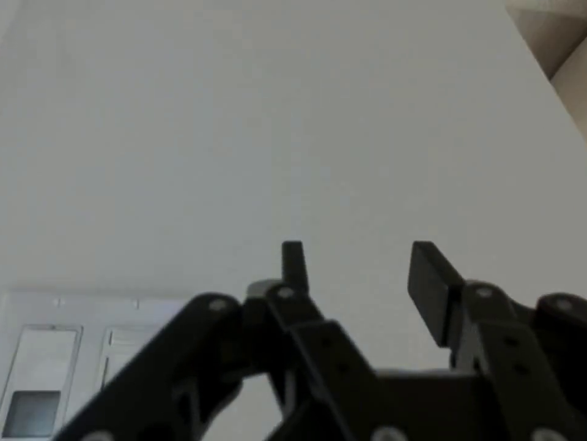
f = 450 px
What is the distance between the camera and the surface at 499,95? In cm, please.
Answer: 50.9 cm
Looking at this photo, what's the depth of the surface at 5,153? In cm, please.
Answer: 32.4 cm
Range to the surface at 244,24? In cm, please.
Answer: 47.8 cm
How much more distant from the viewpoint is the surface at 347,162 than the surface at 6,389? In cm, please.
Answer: 16.0 cm
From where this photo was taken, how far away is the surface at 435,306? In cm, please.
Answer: 14.6 cm
